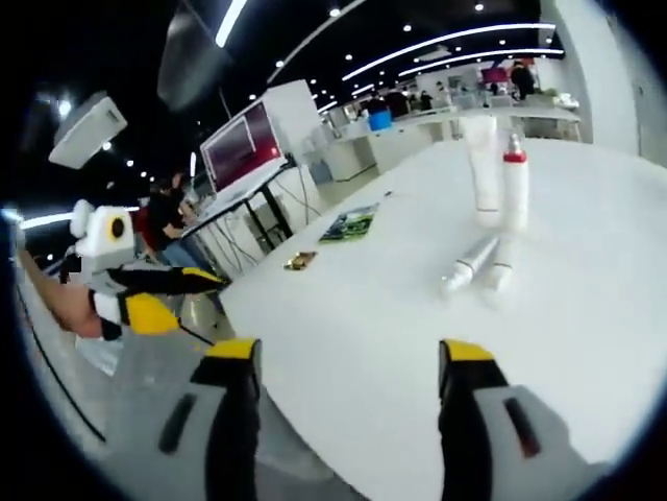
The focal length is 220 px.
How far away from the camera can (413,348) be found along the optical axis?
209mm

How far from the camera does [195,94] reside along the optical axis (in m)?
2.426

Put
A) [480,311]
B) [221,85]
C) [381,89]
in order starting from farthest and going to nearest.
[381,89]
[221,85]
[480,311]

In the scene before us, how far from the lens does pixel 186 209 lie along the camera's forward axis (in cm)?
153.4

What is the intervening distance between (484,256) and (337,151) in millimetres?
3828

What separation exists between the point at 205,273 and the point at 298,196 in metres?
2.008

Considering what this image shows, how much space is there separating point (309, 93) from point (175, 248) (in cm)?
445.9

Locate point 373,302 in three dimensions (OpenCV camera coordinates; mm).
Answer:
(35, 78, 289)

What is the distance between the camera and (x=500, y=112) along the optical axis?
166.4 centimetres

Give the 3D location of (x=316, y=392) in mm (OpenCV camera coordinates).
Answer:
(-35, 163, 198)

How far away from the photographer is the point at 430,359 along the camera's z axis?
0.189m

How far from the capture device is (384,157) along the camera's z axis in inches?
116.83

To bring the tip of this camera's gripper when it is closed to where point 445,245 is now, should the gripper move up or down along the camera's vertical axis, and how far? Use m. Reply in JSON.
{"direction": "up", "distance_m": 0.053}

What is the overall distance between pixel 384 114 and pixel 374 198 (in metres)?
2.821

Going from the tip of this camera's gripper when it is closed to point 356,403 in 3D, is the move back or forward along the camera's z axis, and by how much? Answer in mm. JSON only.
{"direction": "forward", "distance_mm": 48}

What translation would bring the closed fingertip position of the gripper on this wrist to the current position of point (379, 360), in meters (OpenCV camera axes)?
(0.023, 0.070, 0.084)

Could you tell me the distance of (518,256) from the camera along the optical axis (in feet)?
0.794

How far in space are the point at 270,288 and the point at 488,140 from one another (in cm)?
46.1

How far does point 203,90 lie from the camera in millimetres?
2477

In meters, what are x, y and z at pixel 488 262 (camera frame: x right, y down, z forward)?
(0.196, 0.025, 0.261)

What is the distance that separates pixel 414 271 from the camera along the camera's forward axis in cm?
30.8

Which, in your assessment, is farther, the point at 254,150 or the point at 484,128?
the point at 254,150

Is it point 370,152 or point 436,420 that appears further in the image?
point 370,152

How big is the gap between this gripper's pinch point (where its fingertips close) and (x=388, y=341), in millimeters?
120

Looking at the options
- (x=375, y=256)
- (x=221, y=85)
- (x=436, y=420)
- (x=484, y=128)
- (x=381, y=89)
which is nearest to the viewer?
(x=436, y=420)

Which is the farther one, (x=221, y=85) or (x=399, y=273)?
(x=221, y=85)

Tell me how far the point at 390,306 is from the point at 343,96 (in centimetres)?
605.3
